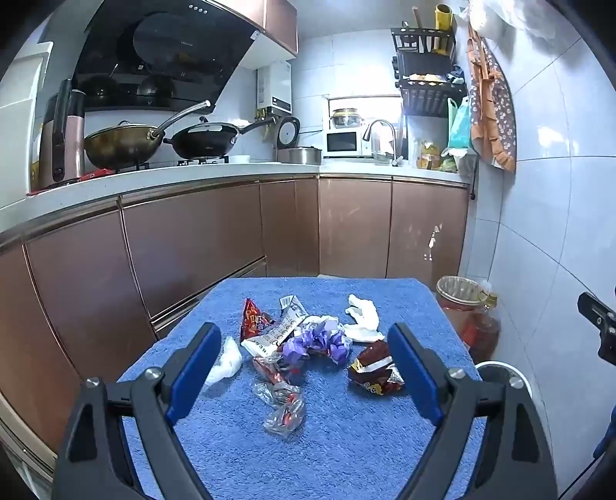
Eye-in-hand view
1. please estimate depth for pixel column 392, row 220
It's 129.4 centimeters away.
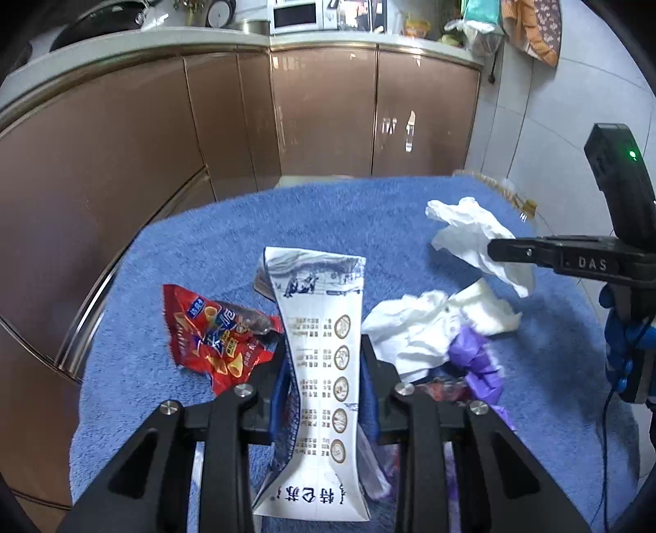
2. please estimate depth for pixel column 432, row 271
It's 23.4 centimeters away.
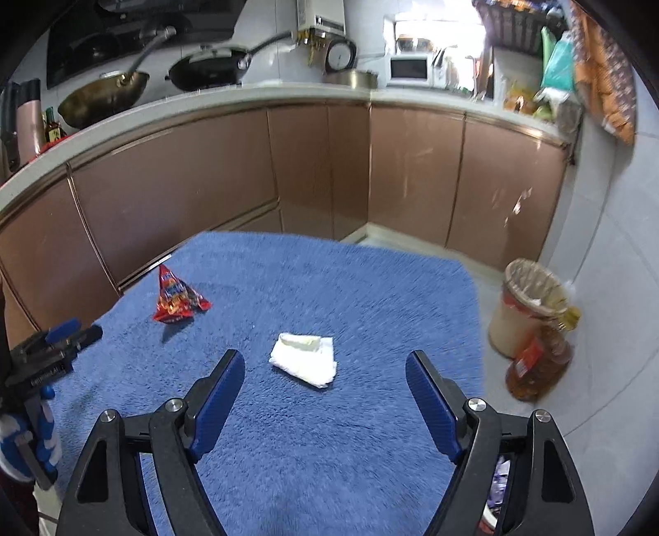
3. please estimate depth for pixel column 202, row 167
It's 54.7 centimeters away.
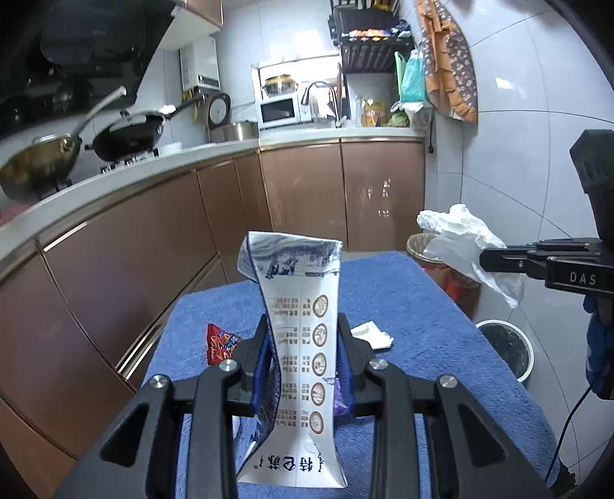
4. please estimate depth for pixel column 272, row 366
It's 9.0 centimeters away.
